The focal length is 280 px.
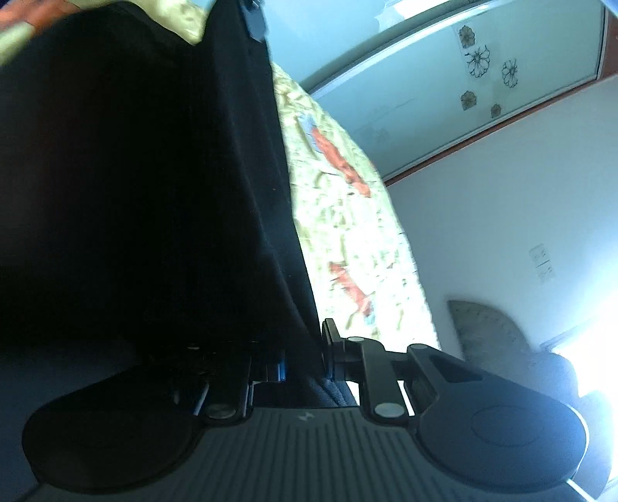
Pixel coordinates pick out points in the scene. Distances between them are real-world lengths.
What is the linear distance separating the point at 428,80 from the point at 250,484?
3.834ft

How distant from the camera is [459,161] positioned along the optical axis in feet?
4.32

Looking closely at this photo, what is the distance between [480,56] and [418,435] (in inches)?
48.15

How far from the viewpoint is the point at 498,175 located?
119.1cm

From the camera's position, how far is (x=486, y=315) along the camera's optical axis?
1113 mm

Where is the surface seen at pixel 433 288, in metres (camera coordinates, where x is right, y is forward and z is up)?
(0.620, 1.292, -0.148)

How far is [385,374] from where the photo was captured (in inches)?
2.80

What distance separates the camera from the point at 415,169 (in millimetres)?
1423

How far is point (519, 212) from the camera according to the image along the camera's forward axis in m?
1.11

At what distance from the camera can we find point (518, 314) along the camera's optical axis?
3.374 ft

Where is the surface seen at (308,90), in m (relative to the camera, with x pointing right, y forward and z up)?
(0.012, 0.872, 0.571)

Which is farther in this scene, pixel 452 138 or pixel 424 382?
pixel 452 138

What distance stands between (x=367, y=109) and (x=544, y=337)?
1.24 m

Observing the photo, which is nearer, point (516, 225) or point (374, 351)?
point (374, 351)

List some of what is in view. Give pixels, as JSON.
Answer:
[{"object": "pants", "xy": [135, 174]}]

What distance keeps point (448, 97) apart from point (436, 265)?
2.567 ft

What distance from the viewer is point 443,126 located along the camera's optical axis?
1.11 meters

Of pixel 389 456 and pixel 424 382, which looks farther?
pixel 424 382
